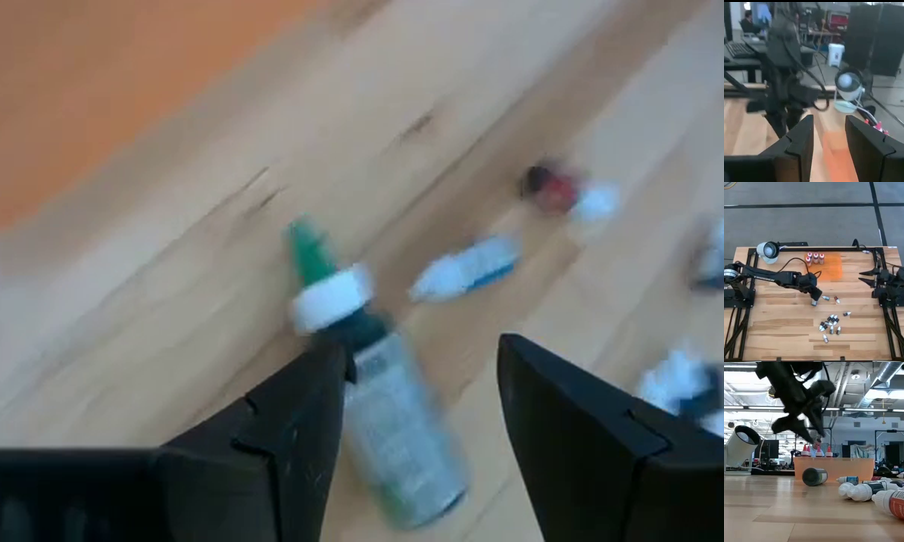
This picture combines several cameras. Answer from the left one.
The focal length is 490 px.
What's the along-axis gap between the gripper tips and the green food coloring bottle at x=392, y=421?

Approximately 4.9 cm

